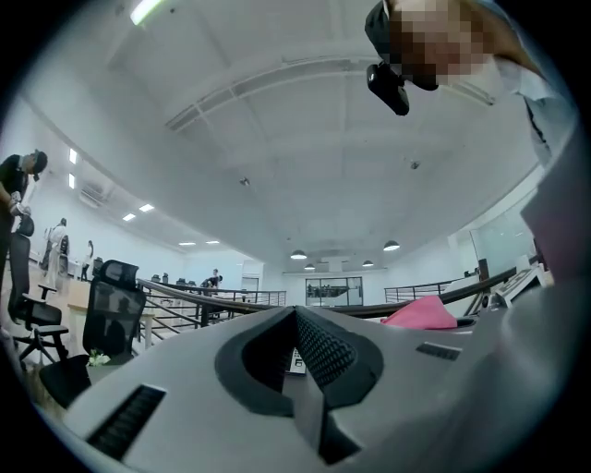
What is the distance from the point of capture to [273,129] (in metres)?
2.031

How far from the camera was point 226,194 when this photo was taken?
305.8cm

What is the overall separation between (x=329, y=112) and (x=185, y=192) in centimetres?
280.0

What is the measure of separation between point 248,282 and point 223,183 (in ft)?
13.279

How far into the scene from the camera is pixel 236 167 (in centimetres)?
279.1

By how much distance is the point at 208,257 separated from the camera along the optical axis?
227.76 inches

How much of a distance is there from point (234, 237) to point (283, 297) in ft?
14.156

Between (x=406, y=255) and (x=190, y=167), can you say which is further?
(x=406, y=255)

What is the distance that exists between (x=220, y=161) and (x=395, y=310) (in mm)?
3557

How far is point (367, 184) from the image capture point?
10.381ft

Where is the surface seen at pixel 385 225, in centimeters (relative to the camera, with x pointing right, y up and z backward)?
(350.9, 40.8, -480.0)

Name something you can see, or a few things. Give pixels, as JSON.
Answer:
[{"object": "cloth", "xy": [421, 312]}]

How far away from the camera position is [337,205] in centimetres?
401.7

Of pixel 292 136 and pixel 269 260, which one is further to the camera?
pixel 269 260

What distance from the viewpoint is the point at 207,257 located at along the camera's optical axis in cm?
578.9

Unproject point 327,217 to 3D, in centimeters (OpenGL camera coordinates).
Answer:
(111.1, 63.8, -459.8)

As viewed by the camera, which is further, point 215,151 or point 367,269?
point 367,269

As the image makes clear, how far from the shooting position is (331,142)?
2.241m
